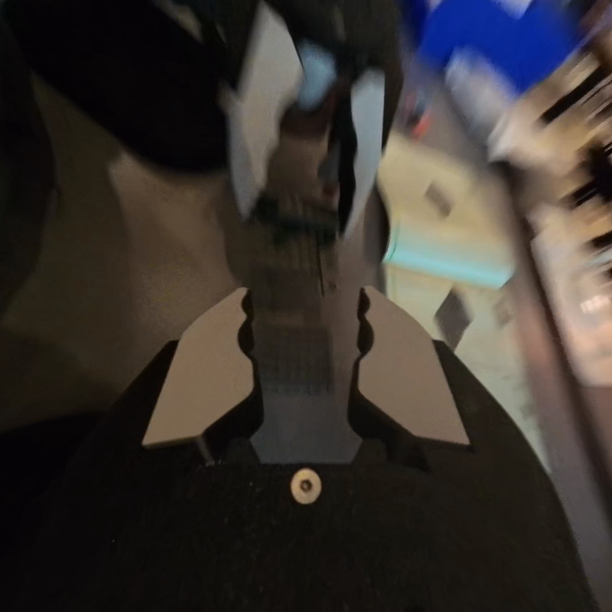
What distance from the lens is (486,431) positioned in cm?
6.3

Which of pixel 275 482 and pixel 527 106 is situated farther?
pixel 527 106

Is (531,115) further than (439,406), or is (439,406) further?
(531,115)

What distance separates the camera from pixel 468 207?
340 millimetres

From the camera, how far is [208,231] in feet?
0.660

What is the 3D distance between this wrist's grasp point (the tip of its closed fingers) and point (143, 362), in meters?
0.110

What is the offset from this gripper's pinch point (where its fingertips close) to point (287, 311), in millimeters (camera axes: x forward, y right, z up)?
(59, -15, -13)

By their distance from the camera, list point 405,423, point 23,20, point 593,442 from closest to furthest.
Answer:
point 405,423, point 23,20, point 593,442

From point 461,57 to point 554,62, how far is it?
17.7 centimetres

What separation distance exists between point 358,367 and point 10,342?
7.27 inches

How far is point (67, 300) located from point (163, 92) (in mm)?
177

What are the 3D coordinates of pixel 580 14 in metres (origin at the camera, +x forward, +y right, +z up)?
(1.335, 1.427, 1.516)

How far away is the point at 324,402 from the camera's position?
192 mm

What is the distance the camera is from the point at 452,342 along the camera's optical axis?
257 mm

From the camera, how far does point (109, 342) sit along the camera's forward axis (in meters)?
0.155

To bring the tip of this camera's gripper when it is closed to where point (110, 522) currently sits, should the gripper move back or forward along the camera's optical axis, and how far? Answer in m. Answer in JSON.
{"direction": "back", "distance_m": 0.096}

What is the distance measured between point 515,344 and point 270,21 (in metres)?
0.359

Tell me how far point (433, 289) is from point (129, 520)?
0.285 metres

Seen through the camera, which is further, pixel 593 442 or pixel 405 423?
pixel 593 442

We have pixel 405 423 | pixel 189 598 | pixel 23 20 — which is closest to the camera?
pixel 189 598

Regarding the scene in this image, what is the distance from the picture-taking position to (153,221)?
0.615ft

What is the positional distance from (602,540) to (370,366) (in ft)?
1.270

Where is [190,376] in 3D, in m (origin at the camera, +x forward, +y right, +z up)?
(0.077, -0.035, -0.021)

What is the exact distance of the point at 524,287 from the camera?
1.124ft

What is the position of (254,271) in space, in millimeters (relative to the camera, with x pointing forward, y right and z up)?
(156, -31, 21)

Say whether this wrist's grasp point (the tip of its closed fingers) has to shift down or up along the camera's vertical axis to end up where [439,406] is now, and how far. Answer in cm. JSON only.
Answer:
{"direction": "down", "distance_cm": 3.5}

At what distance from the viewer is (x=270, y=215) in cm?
15.7
